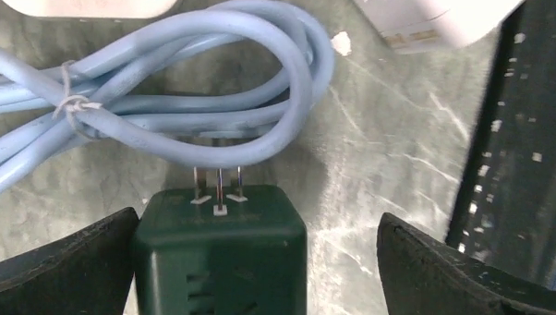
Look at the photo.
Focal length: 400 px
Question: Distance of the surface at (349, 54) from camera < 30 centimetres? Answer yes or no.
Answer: yes

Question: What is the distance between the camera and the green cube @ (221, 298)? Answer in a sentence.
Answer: The camera depth at the green cube @ (221, 298) is 12.3 centimetres.

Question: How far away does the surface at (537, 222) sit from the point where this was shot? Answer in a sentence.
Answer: The estimated depth of the surface at (537, 222) from the camera is 20.7 centimetres.

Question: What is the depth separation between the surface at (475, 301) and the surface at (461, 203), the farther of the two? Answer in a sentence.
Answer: Relative to the camera, the surface at (461, 203) is deeper than the surface at (475, 301) by 12.4 centimetres.

